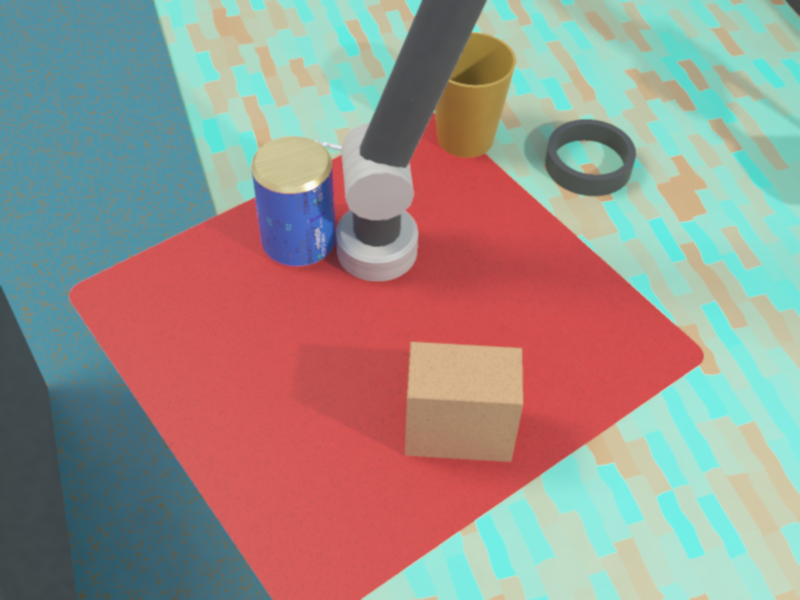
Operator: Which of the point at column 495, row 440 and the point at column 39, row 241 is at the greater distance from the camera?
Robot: The point at column 39, row 241.
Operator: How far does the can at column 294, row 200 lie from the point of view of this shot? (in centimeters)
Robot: About 92.1 cm.
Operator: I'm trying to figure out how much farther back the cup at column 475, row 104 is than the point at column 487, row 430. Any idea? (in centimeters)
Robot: About 19.4 cm.
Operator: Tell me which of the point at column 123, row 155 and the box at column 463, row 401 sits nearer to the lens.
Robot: The box at column 463, row 401.
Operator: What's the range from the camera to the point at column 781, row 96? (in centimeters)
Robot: About 116.7 cm.
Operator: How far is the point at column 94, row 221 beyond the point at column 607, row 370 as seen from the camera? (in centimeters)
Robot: About 112.1 cm.
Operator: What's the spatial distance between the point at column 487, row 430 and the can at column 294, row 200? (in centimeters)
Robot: About 27.1 cm.
